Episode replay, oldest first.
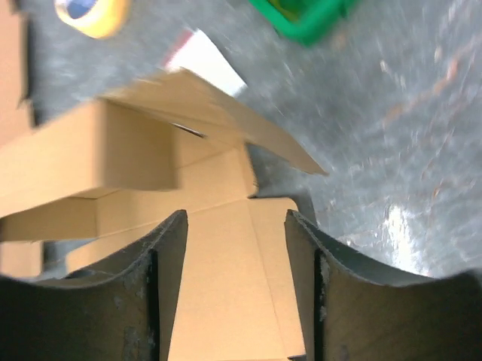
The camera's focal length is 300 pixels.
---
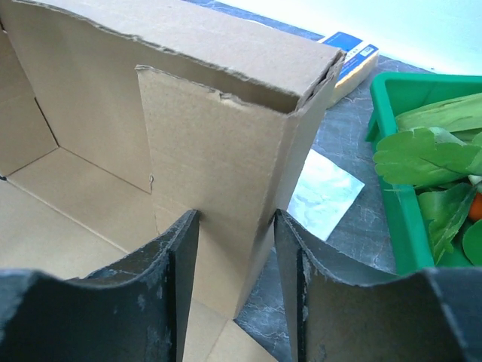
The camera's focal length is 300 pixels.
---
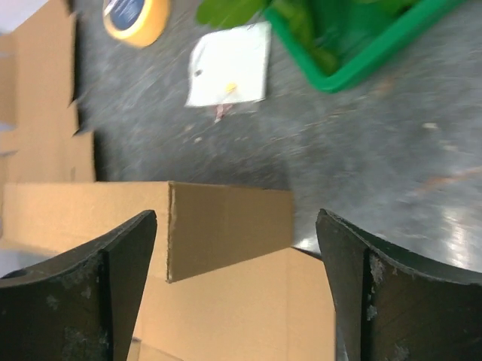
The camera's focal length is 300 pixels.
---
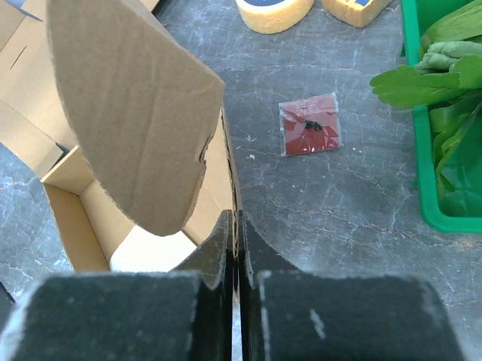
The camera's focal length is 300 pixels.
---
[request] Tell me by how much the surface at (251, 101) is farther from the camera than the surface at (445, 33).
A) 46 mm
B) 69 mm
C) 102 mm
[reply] C) 102 mm
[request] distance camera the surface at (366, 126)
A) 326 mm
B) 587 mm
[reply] A) 326 mm
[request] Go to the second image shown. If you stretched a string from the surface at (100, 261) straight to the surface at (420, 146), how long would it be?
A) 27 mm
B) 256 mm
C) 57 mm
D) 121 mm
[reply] B) 256 mm
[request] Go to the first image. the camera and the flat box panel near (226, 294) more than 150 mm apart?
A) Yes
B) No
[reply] A) Yes
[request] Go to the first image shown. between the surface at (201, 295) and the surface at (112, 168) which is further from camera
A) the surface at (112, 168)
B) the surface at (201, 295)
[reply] B) the surface at (201, 295)
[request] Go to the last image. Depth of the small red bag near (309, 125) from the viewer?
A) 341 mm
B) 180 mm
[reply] A) 341 mm
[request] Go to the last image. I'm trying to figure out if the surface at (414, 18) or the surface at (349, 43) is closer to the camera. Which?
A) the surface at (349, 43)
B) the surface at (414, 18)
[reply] B) the surface at (414, 18)
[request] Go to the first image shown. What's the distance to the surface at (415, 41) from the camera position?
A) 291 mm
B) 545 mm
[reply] A) 291 mm
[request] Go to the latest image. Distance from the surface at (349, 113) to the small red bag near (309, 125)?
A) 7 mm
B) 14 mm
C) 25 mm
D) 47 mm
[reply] D) 47 mm
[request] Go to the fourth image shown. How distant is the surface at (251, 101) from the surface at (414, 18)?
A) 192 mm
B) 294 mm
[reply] A) 192 mm
